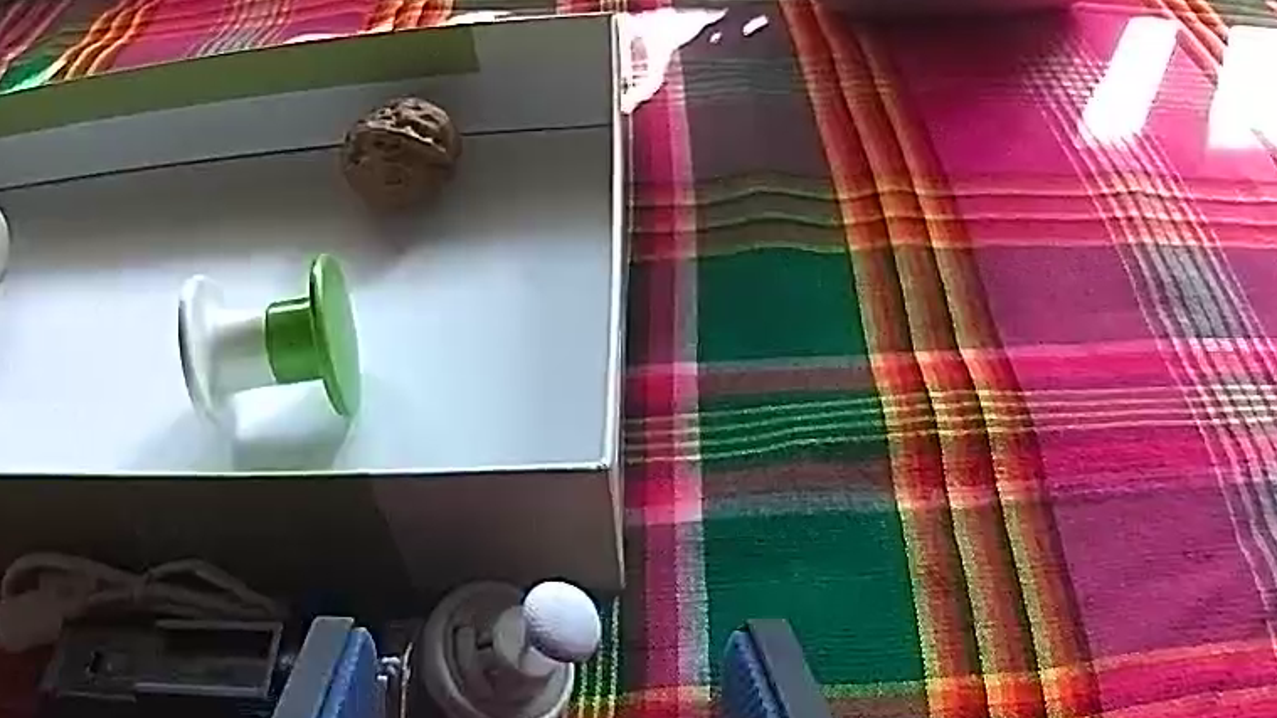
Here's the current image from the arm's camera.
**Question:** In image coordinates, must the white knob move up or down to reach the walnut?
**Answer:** up

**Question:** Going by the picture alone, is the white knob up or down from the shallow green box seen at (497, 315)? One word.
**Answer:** down

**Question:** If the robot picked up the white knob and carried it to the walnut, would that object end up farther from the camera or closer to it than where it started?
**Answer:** farther

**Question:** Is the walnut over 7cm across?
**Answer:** no

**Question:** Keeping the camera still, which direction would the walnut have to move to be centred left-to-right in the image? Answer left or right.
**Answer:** right

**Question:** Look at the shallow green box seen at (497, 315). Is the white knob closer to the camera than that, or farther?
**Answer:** closer

